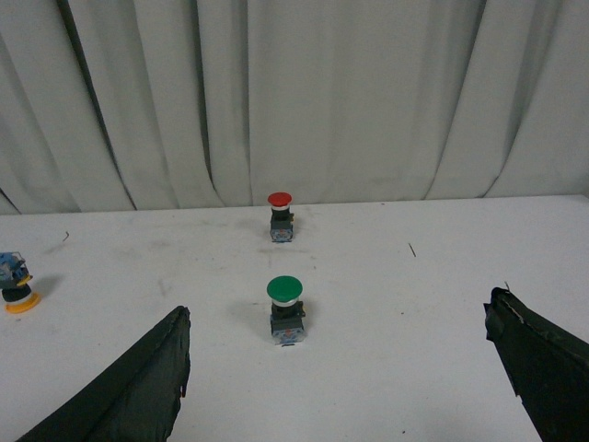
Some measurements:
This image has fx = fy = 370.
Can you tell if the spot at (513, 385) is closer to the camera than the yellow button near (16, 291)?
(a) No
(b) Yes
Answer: (b) Yes
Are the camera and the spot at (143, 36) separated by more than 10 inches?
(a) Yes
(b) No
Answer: (a) Yes
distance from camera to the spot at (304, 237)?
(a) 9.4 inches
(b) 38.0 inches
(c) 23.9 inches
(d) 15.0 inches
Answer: (c) 23.9 inches
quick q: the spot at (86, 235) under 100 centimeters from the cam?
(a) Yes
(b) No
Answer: (a) Yes
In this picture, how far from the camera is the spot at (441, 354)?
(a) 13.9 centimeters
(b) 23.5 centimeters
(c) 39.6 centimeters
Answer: (c) 39.6 centimeters
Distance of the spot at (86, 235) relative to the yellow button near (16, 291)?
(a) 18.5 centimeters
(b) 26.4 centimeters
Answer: (a) 18.5 centimeters
